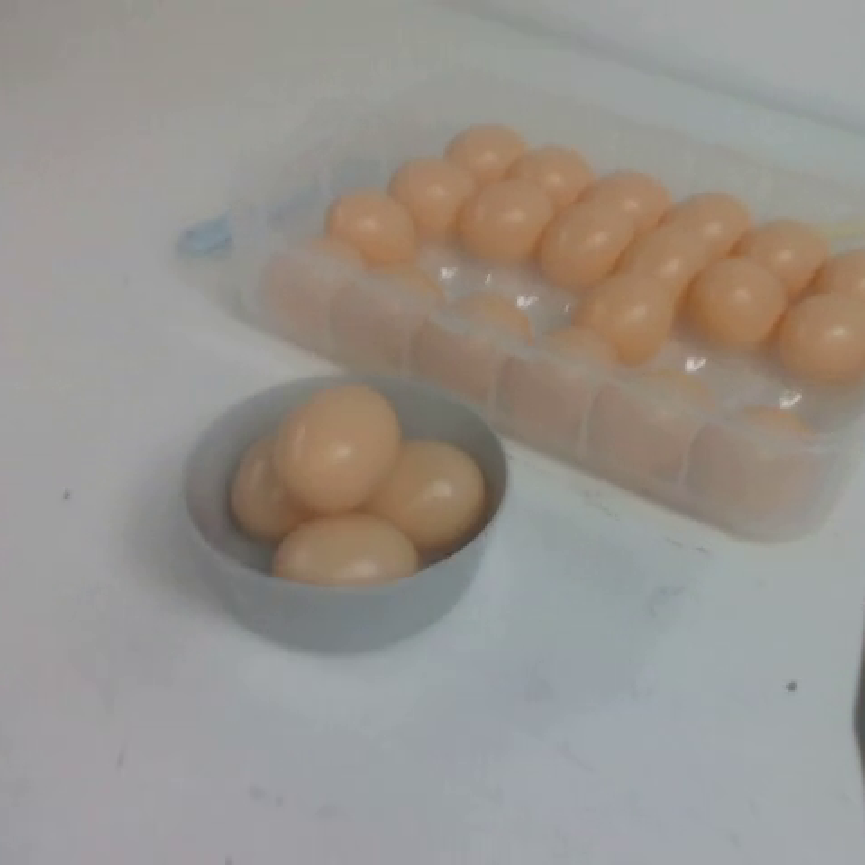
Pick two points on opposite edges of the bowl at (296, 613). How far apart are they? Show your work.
True span ≈ 11.4 cm
Edges: (188, 513), (498, 513)
Apparent span = 498 - 188 = 310 px
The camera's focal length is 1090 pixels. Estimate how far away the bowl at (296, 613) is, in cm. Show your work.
Depth = focal length × true span / apparent span = 1090 × 11.4 / 310 = 40.1 cm
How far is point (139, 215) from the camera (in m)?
0.631
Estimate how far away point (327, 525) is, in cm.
39.0
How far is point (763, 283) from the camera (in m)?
0.519
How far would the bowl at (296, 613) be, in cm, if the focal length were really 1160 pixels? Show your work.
Depth = focal length × true span / apparent span = 1160 × 11.4 / 310 = 42.7 cm
